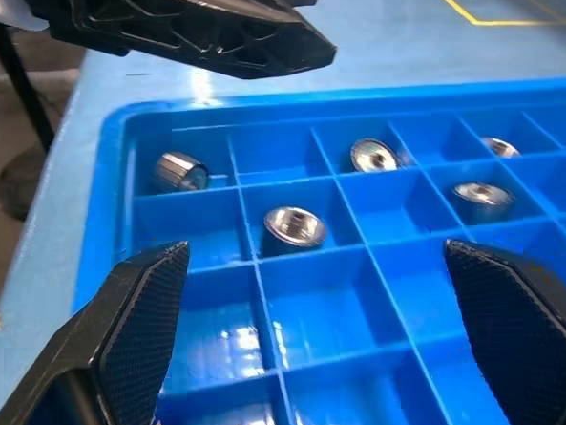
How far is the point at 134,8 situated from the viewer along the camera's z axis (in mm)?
100

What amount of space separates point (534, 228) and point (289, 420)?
0.180 metres

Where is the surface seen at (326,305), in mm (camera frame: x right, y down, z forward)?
(23, 50, 205)

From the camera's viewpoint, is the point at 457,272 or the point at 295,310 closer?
the point at 457,272

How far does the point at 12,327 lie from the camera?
197 mm

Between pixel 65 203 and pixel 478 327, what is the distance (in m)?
0.259

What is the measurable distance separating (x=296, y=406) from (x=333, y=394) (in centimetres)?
1.8

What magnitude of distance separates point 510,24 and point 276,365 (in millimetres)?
592

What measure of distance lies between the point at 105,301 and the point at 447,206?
19.6 centimetres

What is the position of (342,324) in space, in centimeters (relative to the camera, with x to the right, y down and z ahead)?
(3.0, 5.8, 19.7)

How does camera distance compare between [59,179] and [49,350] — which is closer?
[49,350]

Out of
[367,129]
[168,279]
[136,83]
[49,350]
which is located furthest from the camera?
[136,83]

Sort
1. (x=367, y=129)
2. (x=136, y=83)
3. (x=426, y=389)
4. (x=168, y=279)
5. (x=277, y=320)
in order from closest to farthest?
(x=168, y=279) < (x=426, y=389) < (x=277, y=320) < (x=367, y=129) < (x=136, y=83)

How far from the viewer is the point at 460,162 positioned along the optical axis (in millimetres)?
247

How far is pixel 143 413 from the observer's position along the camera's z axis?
0.072 metres

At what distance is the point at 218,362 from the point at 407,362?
86 millimetres

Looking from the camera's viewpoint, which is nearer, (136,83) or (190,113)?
(190,113)

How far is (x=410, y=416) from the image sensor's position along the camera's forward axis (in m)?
0.161

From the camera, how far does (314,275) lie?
0.651ft

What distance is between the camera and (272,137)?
9.87 inches

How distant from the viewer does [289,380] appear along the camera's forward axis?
0.153 metres

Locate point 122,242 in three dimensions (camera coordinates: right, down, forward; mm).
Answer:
(-73, 13, 170)

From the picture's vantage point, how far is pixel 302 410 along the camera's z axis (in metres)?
0.168
